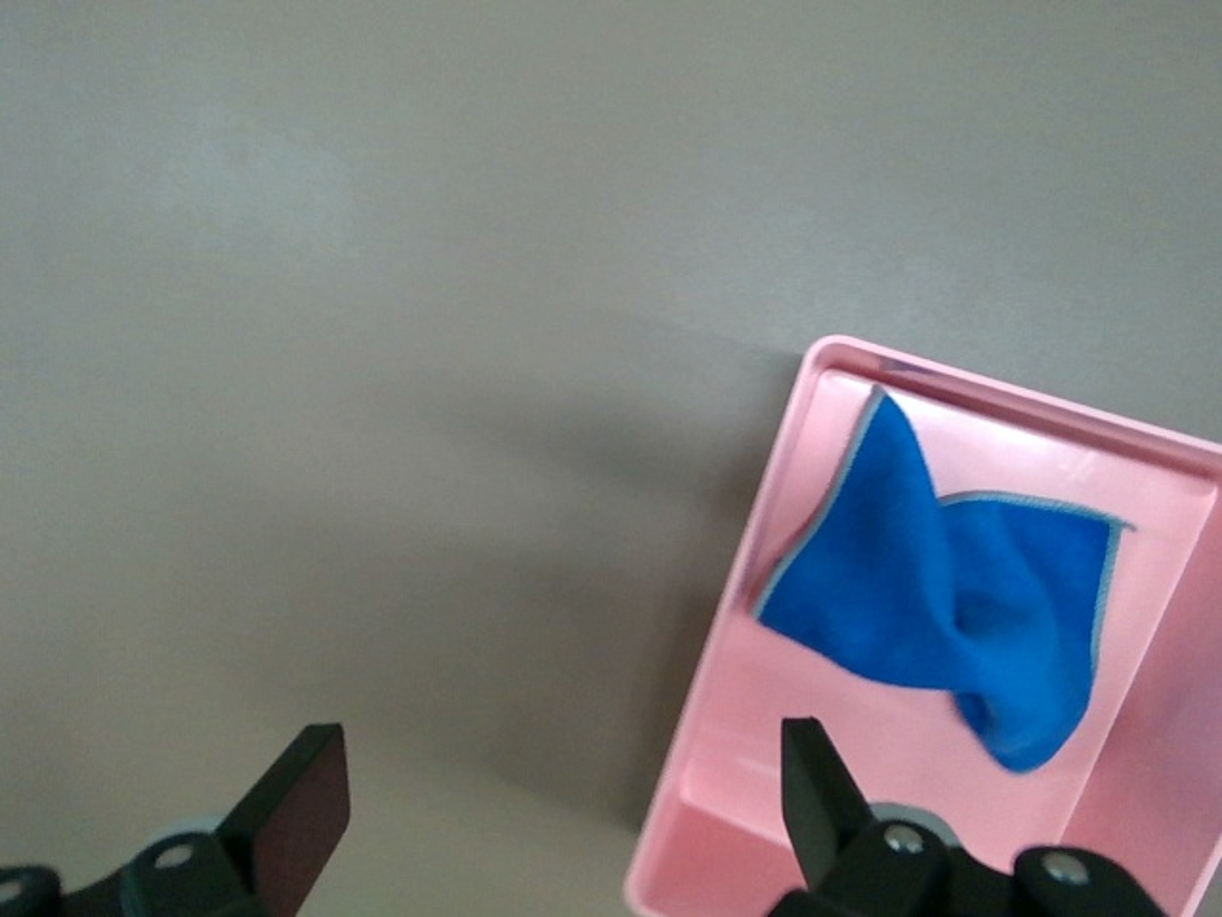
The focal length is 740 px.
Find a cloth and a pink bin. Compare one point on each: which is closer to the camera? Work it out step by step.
Cloth: at (948, 583), depth ≈ 38.1 cm
Pink bin: at (705, 765), depth ≈ 48.5 cm
Comparison: 38.1 < 48.5
Answer: cloth
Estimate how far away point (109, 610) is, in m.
0.594
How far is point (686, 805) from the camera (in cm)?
48.7
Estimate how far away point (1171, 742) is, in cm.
37.5
